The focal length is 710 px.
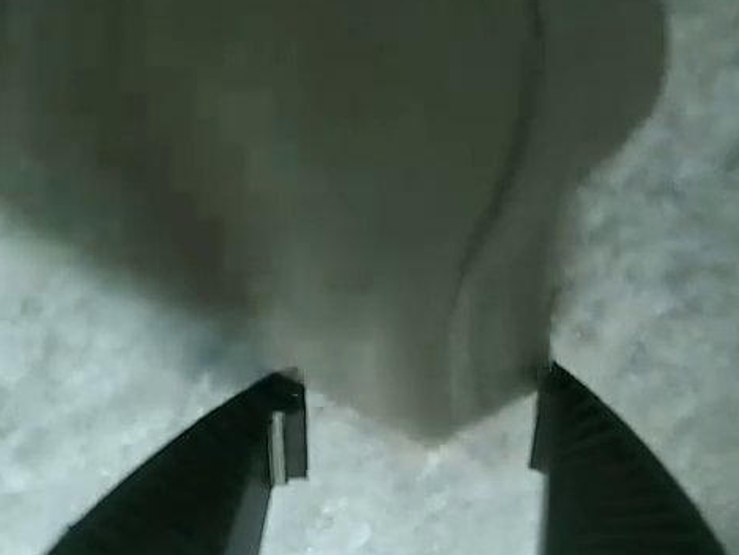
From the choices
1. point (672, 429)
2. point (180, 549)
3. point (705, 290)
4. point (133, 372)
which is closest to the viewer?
point (180, 549)

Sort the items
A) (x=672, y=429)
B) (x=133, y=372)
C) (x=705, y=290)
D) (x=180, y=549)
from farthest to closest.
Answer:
(x=672, y=429) → (x=705, y=290) → (x=133, y=372) → (x=180, y=549)

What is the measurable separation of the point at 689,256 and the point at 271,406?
0.252 ft

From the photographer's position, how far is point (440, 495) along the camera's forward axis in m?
0.153

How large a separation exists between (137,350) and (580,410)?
71 mm

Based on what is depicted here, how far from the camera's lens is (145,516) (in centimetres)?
9.3

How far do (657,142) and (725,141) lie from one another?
0.012 m

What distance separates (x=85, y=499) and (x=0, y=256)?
0.182ft

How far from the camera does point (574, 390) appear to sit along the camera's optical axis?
0.120 meters

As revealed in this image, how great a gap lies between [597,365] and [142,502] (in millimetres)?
88

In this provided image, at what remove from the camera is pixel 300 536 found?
0.151 metres

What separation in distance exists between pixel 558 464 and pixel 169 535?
55 millimetres

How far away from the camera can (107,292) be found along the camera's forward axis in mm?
102

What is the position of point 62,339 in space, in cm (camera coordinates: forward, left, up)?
(10.6, 4.6, -0.9)

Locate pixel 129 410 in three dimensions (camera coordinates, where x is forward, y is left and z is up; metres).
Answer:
(0.118, 0.040, -0.022)

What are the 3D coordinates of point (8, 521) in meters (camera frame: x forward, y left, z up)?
(0.128, 0.066, -0.044)

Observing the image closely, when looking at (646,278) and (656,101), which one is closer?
(656,101)

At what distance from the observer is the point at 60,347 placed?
0.107m

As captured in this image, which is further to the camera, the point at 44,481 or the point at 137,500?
the point at 44,481

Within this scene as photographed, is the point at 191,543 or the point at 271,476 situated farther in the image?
the point at 271,476

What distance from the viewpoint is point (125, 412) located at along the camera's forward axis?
4.65 inches

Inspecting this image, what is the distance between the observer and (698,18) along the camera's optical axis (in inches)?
3.87

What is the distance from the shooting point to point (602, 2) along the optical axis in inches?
3.46
